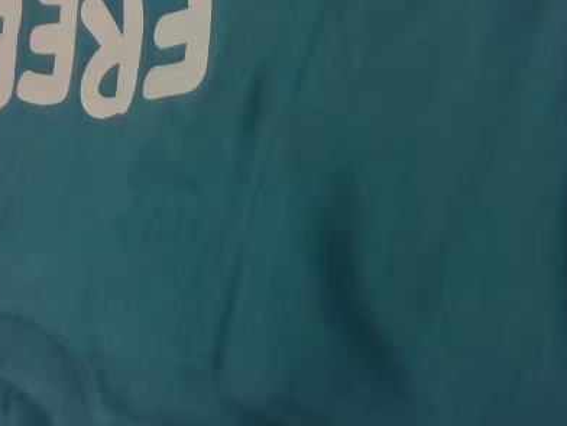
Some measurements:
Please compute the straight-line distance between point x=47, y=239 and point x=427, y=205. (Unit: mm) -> 168 millimeters
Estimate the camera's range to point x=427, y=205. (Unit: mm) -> 242 millimeters
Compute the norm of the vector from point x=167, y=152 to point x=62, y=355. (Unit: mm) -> 85 millimeters
